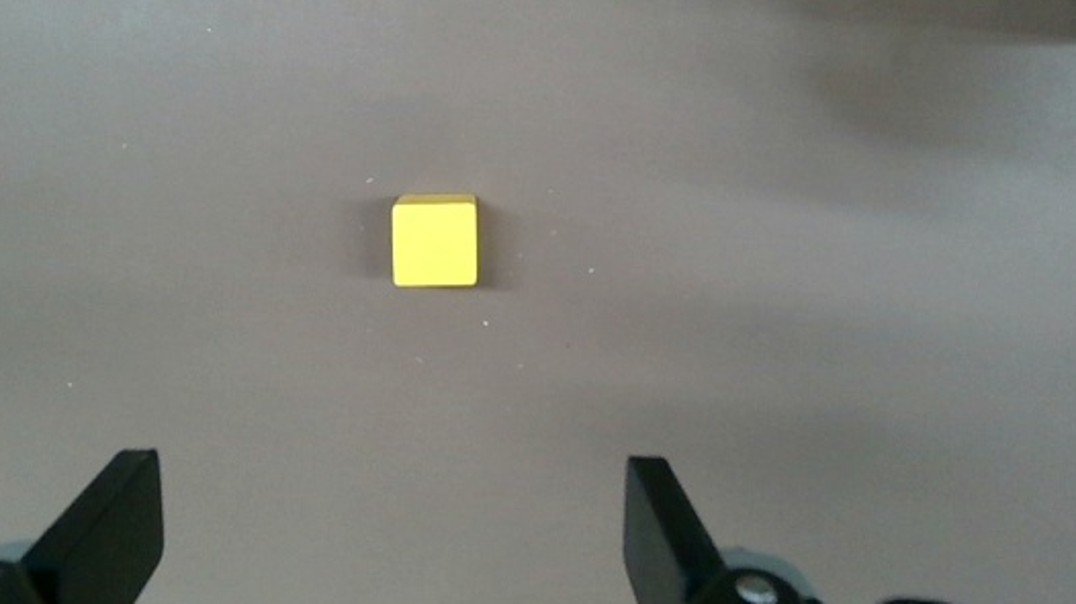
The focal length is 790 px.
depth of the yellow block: 18.6 inches.
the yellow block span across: 1.9 inches.
